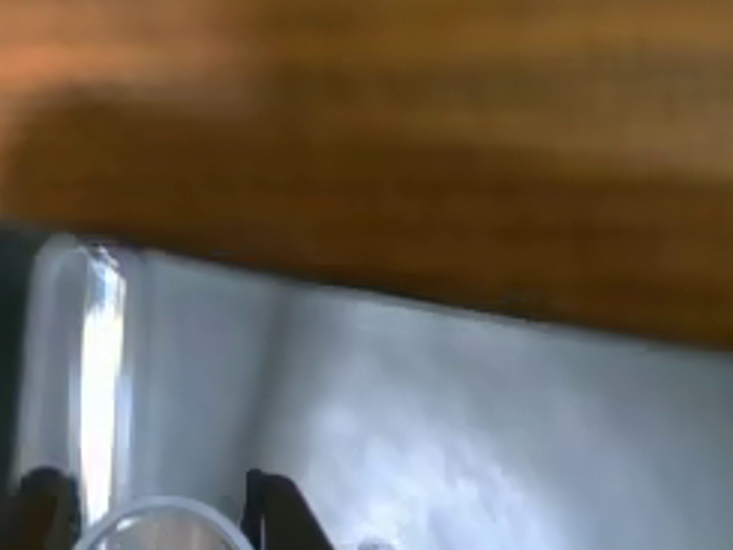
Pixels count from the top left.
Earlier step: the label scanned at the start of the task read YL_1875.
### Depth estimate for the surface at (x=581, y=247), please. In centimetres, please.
About 19.7 cm from the camera.

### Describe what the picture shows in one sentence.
A blurry close-up shows a brown, wood-like surface above a shiny grey surface with a rounded, raised edge at the left, and parts of a dark gripper and a clear round rim at the bottom.

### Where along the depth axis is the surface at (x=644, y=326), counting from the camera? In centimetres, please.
19.8 cm or so.

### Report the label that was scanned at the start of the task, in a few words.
The label was YL_1875.

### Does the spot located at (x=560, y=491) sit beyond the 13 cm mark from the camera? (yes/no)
Yes.

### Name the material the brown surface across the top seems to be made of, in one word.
Wood

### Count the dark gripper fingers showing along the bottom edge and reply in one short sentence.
There are two dark gripper fingers.

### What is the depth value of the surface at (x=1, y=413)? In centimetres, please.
19.9 cm or so.

